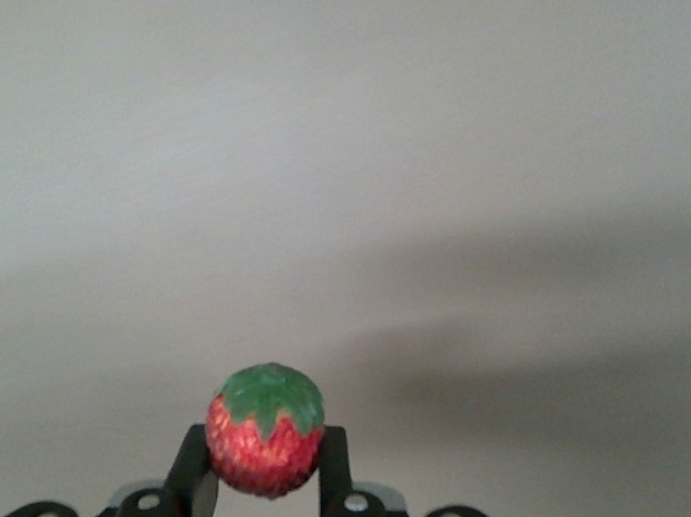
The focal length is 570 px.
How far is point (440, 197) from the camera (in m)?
0.239
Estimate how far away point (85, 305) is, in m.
0.275
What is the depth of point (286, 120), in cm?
24.6
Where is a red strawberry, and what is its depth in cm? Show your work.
Position in the image: (266, 412)
Edge pixels: (250, 492), (278, 364)
Span in the image = sqrt((278 - 250)^2 + (492 - 364)^2) = 131 px
Physical span ≈ 3.2 cm
Distance from the camera = focal length * physical span / span in the image = 570 * 3.2 / 131 = 13.9 cm
